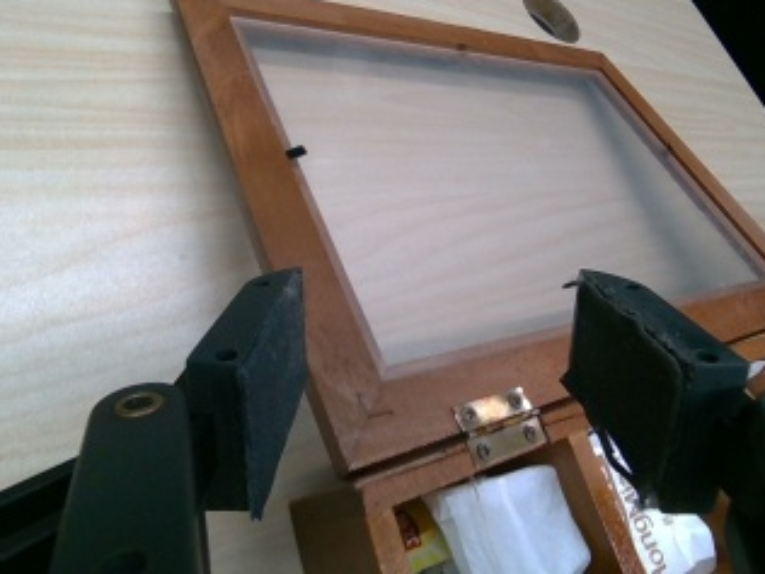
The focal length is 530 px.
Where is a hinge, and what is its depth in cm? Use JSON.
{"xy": [497, 420], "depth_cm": 13.4}
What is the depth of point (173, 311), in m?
0.158
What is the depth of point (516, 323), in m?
0.219
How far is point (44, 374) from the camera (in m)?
0.136
